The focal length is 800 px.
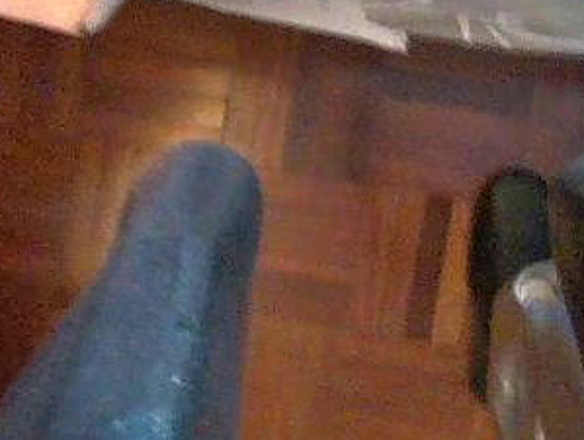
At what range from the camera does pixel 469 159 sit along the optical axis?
0.65 meters

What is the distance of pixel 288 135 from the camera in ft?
2.17

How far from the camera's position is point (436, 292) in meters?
0.67

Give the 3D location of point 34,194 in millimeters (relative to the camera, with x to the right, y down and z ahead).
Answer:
(-220, -23, 689)

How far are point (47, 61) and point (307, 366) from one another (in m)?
0.34

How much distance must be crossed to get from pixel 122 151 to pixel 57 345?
2.056ft

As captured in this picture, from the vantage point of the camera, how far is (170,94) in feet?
2.18

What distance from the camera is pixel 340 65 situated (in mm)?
645

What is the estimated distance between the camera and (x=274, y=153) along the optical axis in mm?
664

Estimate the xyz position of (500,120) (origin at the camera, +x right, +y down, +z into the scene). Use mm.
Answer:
(173, -83, 641)

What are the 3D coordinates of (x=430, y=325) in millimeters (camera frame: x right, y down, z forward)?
(117, 89, 675)

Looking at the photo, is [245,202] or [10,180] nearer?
[245,202]

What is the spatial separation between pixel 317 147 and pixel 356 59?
8.0cm

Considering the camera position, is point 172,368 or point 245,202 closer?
point 172,368

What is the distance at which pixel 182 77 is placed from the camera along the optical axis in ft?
2.17

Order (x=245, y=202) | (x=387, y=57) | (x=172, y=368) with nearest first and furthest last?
(x=172, y=368), (x=245, y=202), (x=387, y=57)

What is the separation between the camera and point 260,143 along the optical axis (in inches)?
26.12

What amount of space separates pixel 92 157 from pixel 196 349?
63.9 cm

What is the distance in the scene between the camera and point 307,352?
688 mm

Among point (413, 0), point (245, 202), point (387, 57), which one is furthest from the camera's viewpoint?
point (387, 57)

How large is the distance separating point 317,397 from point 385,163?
0.689ft

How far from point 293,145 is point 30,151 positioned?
0.23 metres

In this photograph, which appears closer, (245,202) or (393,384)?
(245,202)
